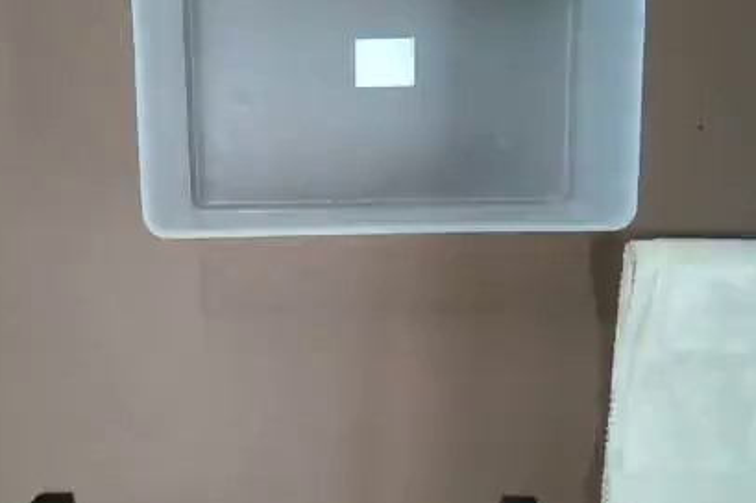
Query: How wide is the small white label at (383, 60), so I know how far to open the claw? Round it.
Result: About 5 cm, judging by the image.
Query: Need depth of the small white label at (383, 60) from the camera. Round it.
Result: It's roughly 55 cm from the lens.
